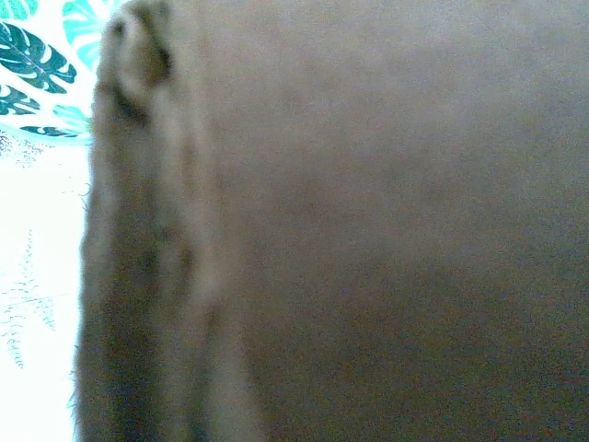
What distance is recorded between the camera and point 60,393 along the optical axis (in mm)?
149

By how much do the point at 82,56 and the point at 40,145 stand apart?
4.9 cm

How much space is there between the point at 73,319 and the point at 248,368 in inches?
4.80

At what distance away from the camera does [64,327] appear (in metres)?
0.15

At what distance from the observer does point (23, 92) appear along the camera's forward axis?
147mm

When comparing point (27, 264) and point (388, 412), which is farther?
point (27, 264)

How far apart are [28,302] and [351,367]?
0.16 meters

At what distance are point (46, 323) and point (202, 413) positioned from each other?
0.13 meters

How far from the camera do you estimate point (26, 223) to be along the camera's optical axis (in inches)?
6.61

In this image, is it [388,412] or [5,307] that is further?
[5,307]

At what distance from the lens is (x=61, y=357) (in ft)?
0.50

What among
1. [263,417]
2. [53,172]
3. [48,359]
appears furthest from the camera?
[53,172]

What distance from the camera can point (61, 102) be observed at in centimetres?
15.6

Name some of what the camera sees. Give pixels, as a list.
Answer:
- paper box (386, 230)

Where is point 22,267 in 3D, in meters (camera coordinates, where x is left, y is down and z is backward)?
(0.126, 0.021, -0.163)

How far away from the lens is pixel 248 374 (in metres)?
0.07

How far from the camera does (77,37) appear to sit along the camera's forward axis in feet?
0.55

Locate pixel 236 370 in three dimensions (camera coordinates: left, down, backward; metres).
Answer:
(0.012, 0.030, -0.072)
